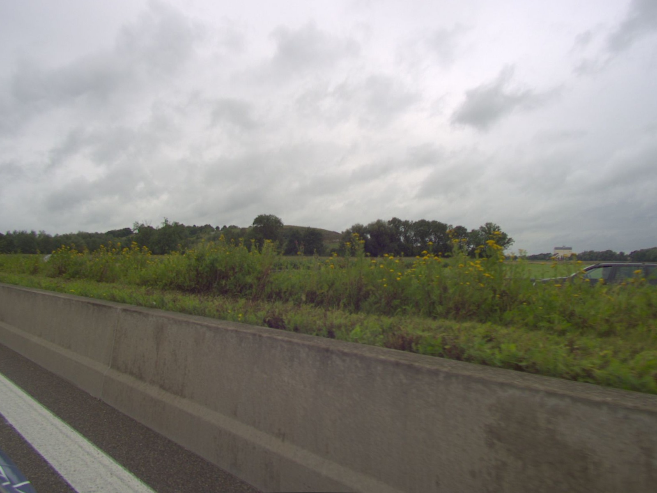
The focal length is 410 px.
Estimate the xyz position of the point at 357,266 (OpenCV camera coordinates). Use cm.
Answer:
(33, 23, 477)

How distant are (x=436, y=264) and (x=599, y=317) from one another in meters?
1.46

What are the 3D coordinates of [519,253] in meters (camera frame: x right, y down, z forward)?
(1.73, 0.06, 3.79)

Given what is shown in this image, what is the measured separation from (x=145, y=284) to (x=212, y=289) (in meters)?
1.83

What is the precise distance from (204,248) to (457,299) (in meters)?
5.11

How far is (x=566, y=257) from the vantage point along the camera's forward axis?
11.9 feet

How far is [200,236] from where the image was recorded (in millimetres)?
6723

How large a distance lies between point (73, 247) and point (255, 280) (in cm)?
893

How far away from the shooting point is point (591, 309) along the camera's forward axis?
348 cm

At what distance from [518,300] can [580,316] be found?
0.46 meters

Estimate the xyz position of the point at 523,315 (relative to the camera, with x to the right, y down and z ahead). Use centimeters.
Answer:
(167, 57, 358)

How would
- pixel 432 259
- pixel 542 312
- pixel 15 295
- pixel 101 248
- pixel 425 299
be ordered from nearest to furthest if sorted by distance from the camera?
pixel 542 312, pixel 425 299, pixel 432 259, pixel 15 295, pixel 101 248

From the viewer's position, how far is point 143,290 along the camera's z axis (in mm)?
6827

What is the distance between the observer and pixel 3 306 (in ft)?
23.3

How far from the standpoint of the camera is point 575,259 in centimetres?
403

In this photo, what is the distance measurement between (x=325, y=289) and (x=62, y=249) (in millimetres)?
9025

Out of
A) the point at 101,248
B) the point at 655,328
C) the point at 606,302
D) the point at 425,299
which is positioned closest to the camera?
the point at 655,328

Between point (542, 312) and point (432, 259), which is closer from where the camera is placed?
point (542, 312)

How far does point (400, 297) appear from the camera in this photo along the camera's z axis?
4.19 m

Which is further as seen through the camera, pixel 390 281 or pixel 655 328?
pixel 390 281

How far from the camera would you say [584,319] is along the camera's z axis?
317 centimetres

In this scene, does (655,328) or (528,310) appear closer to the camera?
(655,328)

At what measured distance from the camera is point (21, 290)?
6371 millimetres
